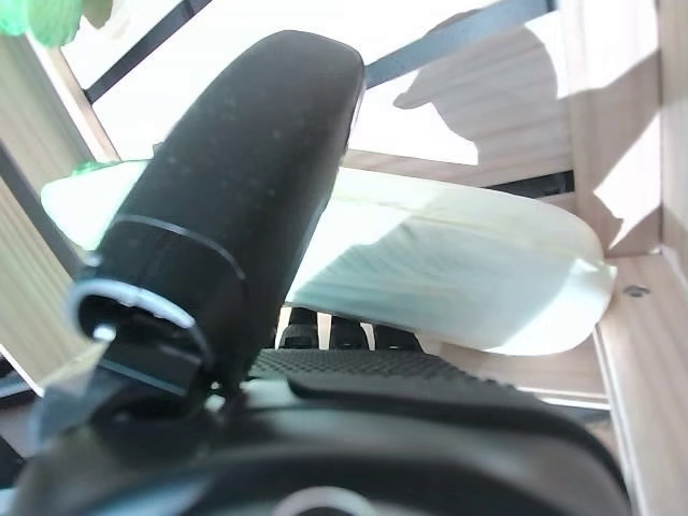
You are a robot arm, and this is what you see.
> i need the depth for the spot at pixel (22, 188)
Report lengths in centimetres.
The camera is 17.5 centimetres from the spot at pixel (22, 188).
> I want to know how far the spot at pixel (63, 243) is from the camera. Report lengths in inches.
Somewhere near 7.4 inches.
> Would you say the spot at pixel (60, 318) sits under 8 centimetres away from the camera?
Nope
